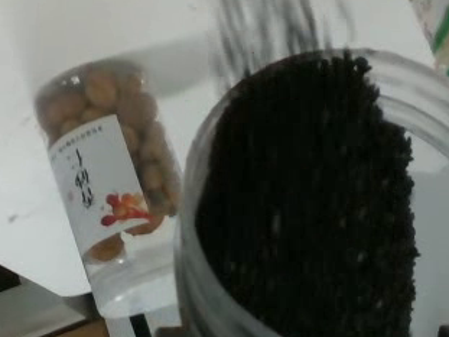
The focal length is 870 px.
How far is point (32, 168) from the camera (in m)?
0.537
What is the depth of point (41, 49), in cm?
41.0
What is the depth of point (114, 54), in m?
0.438
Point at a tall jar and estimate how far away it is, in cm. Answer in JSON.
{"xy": [113, 159], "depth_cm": 42.6}
